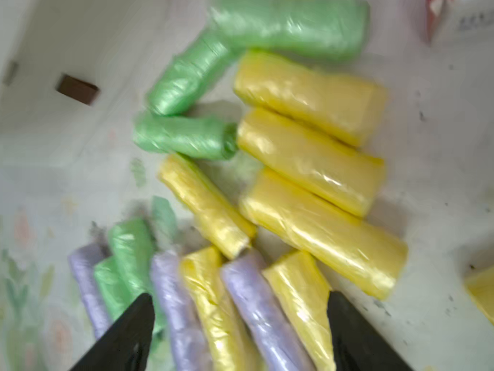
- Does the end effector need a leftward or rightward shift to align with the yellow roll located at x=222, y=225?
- Hmm, left.
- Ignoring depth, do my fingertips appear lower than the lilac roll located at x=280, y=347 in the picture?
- No.
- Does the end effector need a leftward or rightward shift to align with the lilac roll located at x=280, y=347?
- Hmm, right.
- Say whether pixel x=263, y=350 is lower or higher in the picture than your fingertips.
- Pixel x=263, y=350 is lower in the picture.
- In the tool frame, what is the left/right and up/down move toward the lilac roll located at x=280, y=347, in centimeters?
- In the gripper's own frame, pointing the fingers straight at the lilac roll located at x=280, y=347 calls for a shift of 2.8 cm to the right and 9.5 cm down.
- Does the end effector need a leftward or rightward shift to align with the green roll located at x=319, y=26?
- Hmm, right.
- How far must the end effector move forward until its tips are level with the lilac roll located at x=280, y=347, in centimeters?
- Around 3.6 cm to go.
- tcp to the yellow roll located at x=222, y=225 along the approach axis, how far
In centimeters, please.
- 8.9 cm or so.
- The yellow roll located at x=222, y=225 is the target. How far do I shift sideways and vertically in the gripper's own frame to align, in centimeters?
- Move the gripper 1.5 cm to the left and 3.9 cm down.
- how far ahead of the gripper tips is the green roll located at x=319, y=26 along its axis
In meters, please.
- 0.121 m.
